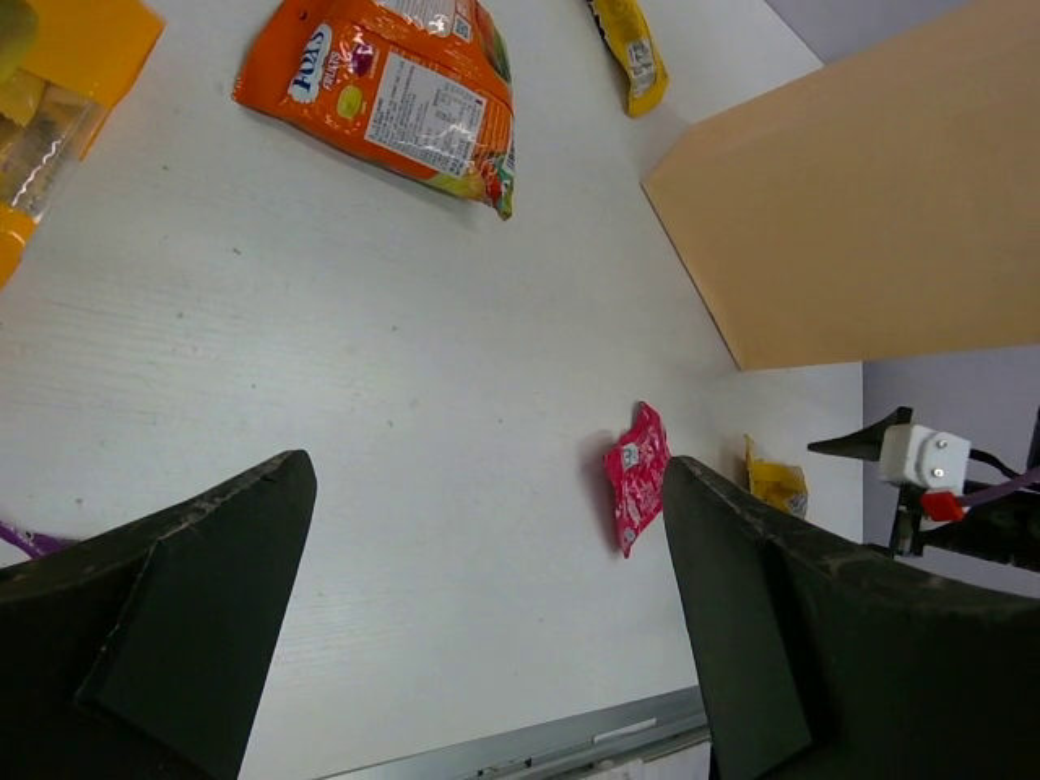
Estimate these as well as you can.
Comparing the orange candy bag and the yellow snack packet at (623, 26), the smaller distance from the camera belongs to the orange candy bag.
